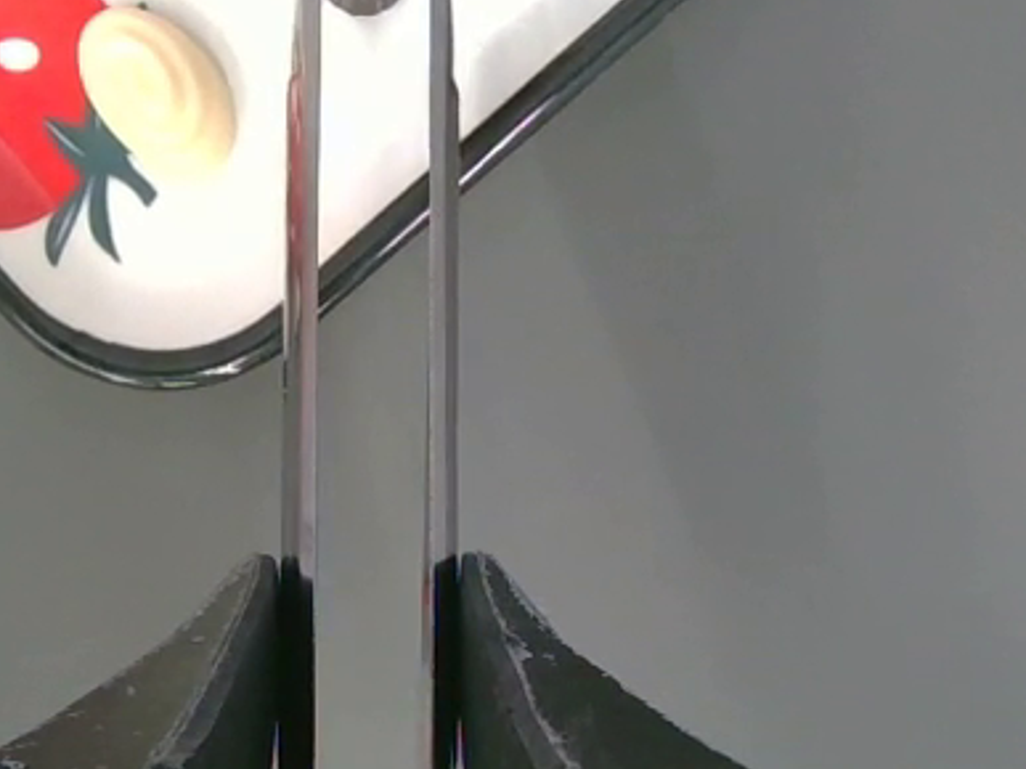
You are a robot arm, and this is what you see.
Of the two sideways gaps around the cream swirl at [152, 80], is the gap to the left border the larger one?
no
If the cream swirl at [152, 80] swapped spots with whatever lies at the centre of the frame, would the centre item head right or left?
left
